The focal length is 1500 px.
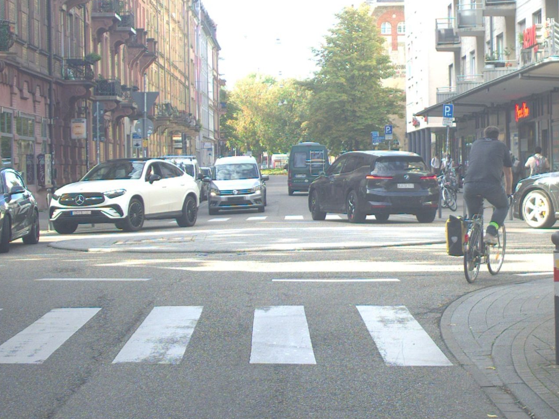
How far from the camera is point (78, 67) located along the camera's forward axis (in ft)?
184

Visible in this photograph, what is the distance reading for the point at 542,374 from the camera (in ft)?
34.0

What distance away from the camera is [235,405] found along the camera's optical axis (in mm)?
9255

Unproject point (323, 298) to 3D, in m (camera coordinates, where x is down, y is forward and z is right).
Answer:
(0.94, 15.82, 0.46)

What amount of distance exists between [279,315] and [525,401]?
197 inches

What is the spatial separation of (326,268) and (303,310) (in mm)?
5122

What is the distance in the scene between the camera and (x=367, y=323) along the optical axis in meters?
13.7

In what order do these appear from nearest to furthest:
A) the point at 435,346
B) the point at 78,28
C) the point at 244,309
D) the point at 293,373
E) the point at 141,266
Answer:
the point at 293,373 < the point at 435,346 < the point at 244,309 < the point at 141,266 < the point at 78,28

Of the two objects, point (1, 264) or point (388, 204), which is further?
point (388, 204)

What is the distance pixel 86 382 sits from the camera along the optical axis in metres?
10.3

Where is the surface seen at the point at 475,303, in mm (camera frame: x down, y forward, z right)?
(957, 15389, 2011)

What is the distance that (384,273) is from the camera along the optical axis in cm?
1889

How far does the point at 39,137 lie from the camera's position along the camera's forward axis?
47.7 metres

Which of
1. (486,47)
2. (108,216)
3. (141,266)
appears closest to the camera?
(141,266)

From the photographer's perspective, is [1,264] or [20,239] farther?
[20,239]

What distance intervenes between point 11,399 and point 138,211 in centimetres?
2279

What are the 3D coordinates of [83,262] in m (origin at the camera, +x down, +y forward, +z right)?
(0.75, 21.49, -2.79)

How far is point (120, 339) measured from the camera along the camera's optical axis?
1255 cm

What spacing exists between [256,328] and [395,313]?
174 cm

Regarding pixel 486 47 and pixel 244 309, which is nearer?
pixel 244 309

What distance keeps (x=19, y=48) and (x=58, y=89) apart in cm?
989

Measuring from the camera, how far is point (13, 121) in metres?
42.6

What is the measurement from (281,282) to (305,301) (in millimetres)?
2163
